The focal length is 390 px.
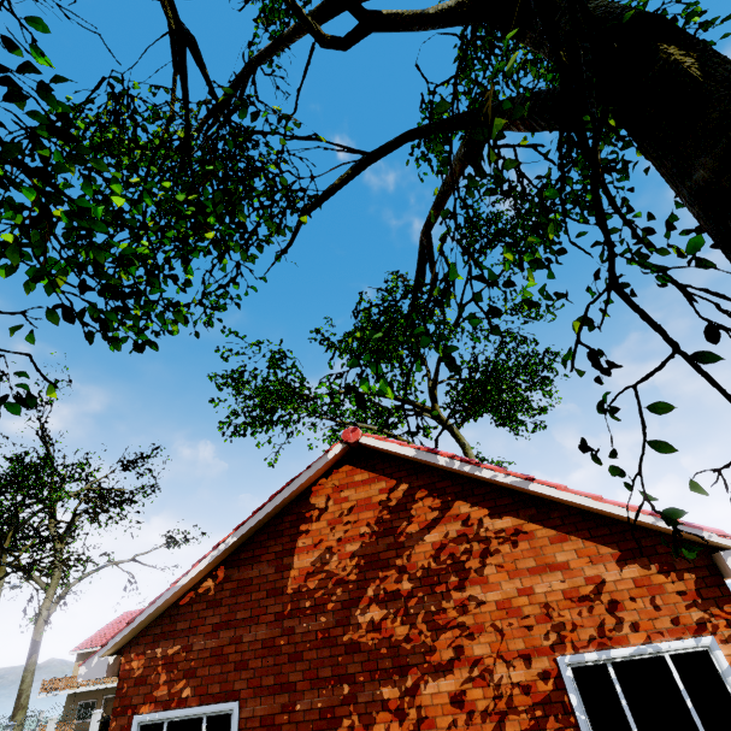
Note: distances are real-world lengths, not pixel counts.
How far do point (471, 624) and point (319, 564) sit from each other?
108 inches

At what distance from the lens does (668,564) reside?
5641 mm

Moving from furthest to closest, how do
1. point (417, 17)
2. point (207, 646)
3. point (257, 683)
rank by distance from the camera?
point (207, 646), point (257, 683), point (417, 17)

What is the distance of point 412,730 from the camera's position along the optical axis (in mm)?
5426

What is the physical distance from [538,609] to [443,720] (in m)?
2.05

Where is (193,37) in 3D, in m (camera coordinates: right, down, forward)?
(-2.28, -4.33, 5.14)

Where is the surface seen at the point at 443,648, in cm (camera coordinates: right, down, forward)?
(119, 433, 584)

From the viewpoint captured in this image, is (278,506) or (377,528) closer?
(377,528)

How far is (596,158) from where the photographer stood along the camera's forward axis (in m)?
1.93

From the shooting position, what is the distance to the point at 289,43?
34.8 feet

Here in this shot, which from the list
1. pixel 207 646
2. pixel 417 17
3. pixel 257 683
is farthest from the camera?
pixel 207 646

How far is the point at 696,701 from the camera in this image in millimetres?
4853

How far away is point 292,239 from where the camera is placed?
7.37 meters

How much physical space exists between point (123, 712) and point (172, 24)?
34.0ft

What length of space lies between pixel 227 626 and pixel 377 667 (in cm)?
285

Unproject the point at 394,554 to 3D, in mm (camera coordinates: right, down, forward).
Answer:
(507, 3338, 6749)

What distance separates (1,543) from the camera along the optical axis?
2259 cm

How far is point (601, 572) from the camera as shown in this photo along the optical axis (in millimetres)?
5803

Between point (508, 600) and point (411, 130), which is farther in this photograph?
point (411, 130)

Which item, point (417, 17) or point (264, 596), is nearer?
point (417, 17)

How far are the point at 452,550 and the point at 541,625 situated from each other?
1572 mm

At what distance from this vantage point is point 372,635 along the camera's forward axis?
20.3 feet

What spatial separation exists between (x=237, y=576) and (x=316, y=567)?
5.29ft
